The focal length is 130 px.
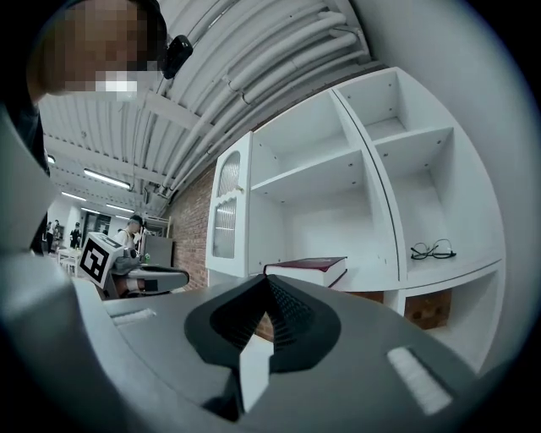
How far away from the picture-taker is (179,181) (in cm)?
195.6

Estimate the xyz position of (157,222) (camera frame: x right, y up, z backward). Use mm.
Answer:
(-2652, -195, -2445)

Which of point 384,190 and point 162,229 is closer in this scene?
point 384,190

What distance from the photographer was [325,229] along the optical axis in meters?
0.497

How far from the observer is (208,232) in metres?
0.589

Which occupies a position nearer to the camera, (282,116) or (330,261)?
(330,261)

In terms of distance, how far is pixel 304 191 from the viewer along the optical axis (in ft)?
1.605

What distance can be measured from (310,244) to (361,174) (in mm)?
334

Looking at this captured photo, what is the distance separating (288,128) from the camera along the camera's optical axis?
1.706 ft

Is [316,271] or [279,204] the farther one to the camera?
[279,204]

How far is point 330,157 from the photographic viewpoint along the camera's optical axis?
0.301 meters

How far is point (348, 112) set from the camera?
0.283 meters

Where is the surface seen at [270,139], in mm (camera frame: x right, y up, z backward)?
(5, 380, -588)

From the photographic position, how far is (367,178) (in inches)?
11.57

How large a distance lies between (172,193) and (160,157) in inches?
31.63

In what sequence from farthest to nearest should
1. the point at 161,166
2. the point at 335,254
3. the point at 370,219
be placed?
the point at 161,166 → the point at 335,254 → the point at 370,219

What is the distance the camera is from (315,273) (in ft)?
0.730

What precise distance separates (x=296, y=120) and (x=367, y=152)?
0.375m

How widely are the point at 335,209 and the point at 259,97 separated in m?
1.067

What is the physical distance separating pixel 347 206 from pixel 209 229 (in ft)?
2.054

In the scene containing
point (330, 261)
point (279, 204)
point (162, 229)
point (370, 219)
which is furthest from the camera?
point (162, 229)

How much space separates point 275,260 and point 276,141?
1.872 ft

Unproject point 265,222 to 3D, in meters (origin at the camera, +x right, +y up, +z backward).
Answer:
(-0.020, -0.033, -0.512)
